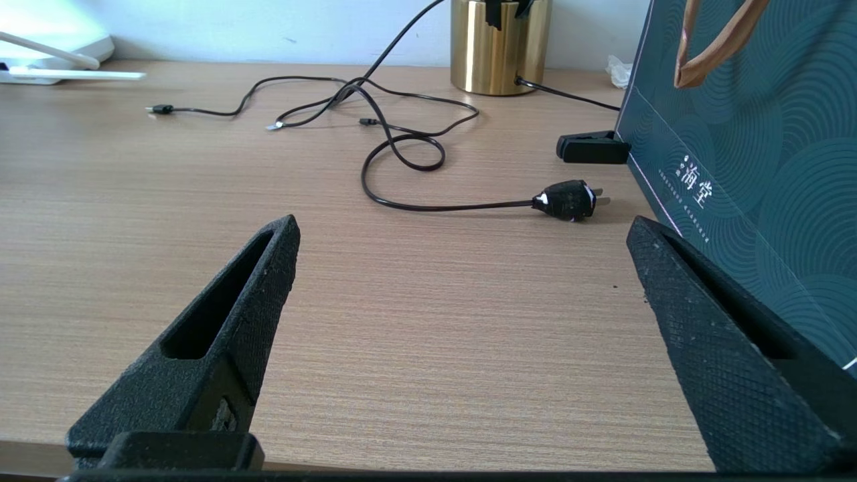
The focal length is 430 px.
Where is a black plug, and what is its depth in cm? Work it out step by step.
Position in the image: (566, 199)
Opposite edges: (565, 181), (575, 220)
Span in the image = √((575 - 565)² + (220 - 181)²) = 40 px
Physical span ≈ 2.8 cm
Distance from the camera = focal length · physical span / span in the image = 430 · 2.8 / 40 = 30.1 cm
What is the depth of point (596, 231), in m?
0.305
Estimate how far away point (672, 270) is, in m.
0.098
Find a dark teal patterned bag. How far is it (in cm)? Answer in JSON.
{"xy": [742, 161], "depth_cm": 22.6}
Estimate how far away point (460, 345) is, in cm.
22.8
